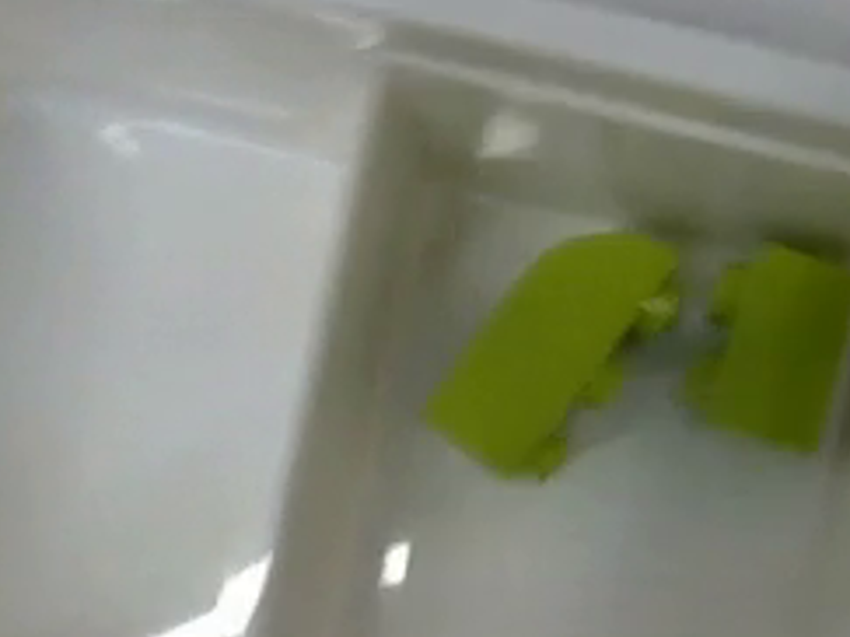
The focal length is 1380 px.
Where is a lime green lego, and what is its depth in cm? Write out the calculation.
Location: (533, 365)
Endpoints: (475, 455), (646, 234)
Size in pixels = sqrt((646 - 475)^2 + (455 - 234)^2) = 279 px
Real size ≈ 4.6 cm
Distance from the camera = focal length * real size / size in pixels = 1380 * 4.6 / 279 = 22.8 cm
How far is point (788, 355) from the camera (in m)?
0.227
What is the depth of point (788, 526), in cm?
26.3
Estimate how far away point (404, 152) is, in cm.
21.8
